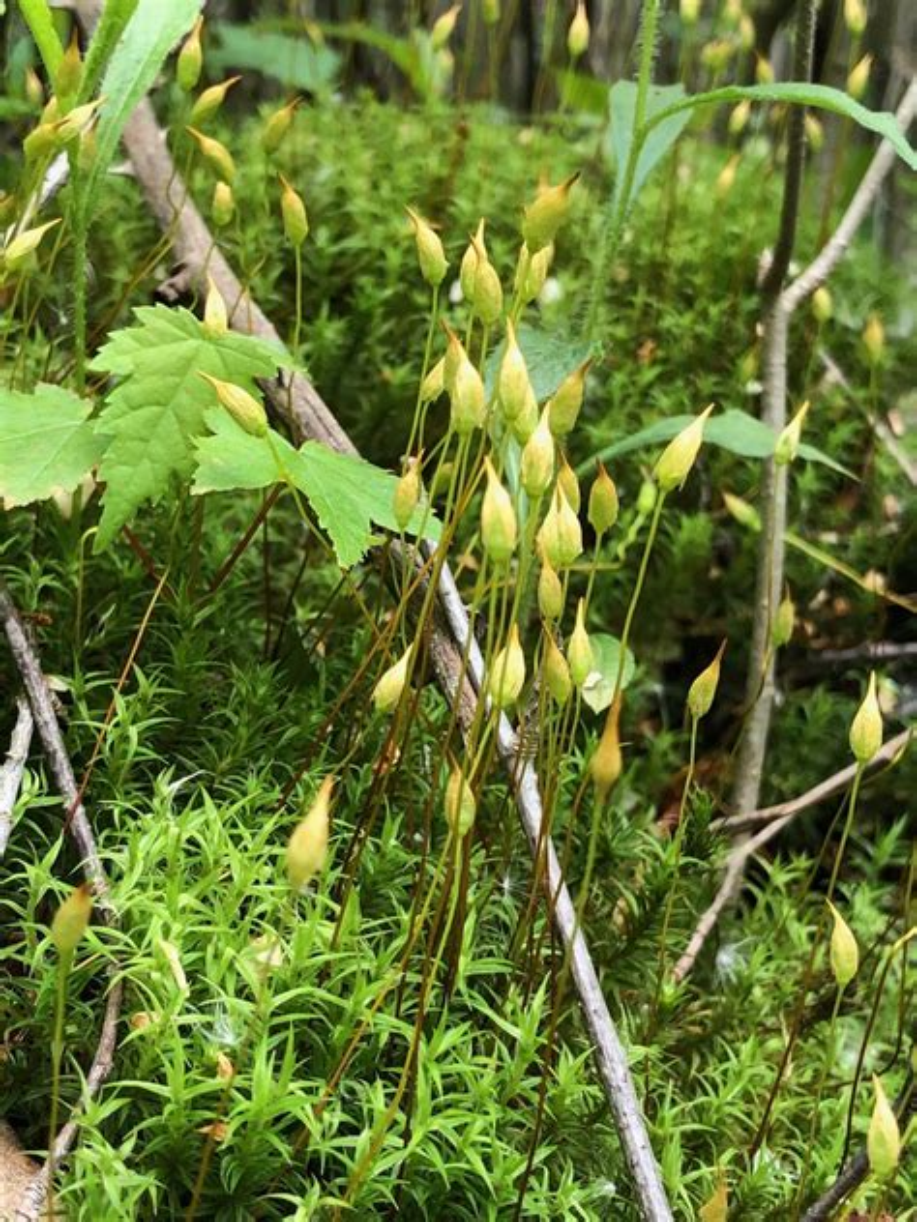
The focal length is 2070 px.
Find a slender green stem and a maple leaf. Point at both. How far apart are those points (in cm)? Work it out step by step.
Slender green stem: pixel (57, 1056), depth ≈ 13.4 cm
Maple leaf: pixel (308, 472), depth ≈ 17.7 cm
Gap in the image plane ≈ 4.3 cm
Depth gap = 17.7 − 13.4 = 4.3 cm
Straight-line distance = √(gap in the image plane² + depth gap²) = √(4.3² + 4.3²) = 6.1 cm
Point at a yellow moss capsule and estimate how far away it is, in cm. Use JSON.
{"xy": [310, 840], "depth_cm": 13.5}
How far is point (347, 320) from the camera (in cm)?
25.3
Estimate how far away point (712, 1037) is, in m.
0.19
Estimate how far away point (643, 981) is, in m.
0.19
